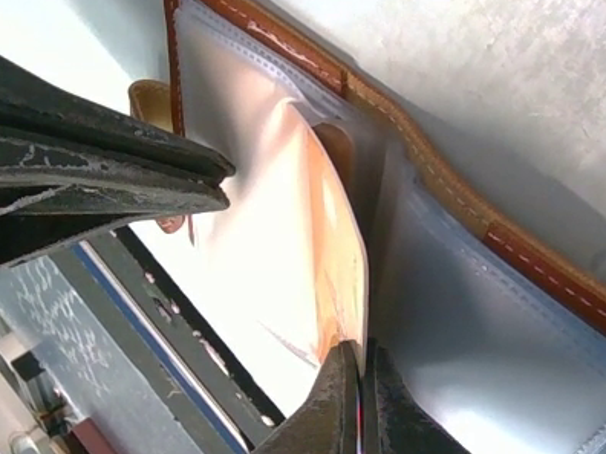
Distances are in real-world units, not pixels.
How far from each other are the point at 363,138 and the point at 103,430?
1.969 ft

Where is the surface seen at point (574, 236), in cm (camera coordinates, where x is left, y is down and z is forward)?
(-4.6, 0.1, 10.8)

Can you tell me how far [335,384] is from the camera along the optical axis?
112 mm

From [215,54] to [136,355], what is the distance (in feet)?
0.824

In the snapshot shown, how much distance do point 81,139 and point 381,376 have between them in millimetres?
88

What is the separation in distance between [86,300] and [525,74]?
13.52 inches

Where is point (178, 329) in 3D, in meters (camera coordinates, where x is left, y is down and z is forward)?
(0.056, 0.047, 0.303)

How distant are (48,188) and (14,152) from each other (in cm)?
1.5

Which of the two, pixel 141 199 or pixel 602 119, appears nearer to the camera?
pixel 602 119

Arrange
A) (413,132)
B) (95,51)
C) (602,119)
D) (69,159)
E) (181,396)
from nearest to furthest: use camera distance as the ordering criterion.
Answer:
(602,119), (413,132), (69,159), (95,51), (181,396)

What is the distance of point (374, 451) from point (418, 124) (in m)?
0.064

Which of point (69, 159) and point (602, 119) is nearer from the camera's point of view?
point (602, 119)

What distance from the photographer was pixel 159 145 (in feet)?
0.531

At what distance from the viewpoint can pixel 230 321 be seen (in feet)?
0.831

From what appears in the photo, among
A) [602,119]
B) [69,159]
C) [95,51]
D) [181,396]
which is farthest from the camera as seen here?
[181,396]

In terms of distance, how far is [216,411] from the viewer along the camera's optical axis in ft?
1.064

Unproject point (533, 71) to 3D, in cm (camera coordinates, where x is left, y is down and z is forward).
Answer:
(-3.5, -2.4, 10.0)

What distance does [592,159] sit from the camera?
0.098 metres

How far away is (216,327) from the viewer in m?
0.270

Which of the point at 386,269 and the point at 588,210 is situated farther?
the point at 386,269

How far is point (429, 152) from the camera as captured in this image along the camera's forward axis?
4.74 inches

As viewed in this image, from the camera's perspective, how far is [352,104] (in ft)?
0.437

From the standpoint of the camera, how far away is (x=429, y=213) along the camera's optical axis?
12.0 centimetres
